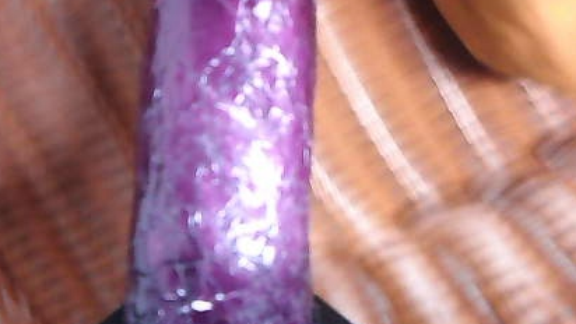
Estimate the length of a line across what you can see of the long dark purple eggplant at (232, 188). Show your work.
Physical size ≈ 2.5 cm
Endpoints: (140, 189), (309, 188)
Size in pixels = √((309 − 140)² + (189 − 188)²) = 169 px
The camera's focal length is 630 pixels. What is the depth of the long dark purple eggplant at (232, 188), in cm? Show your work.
Distance = focal length × physical size ÷ size in pixels = 630 × 2.5 ÷ 169 = 9.3 cm
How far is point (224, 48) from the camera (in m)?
0.090
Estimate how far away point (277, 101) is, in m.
0.091
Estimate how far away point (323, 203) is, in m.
0.188
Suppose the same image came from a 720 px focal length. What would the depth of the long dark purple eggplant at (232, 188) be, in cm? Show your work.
Distance = focal length × physical size ÷ size in pixels = 720 × 2.5 ÷ 169 = 10.7 cm
